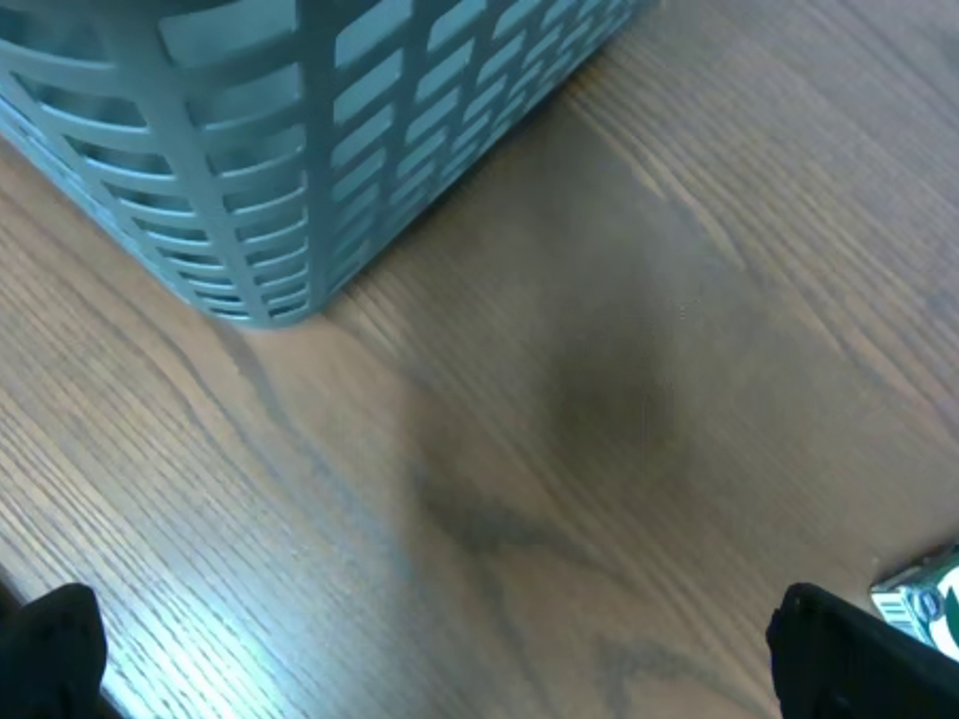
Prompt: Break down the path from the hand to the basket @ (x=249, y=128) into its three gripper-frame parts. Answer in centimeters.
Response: left 4.4 centimetres / up 5.4 centimetres / forward 10.8 centimetres

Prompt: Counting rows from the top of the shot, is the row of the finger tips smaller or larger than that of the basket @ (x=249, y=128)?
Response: larger

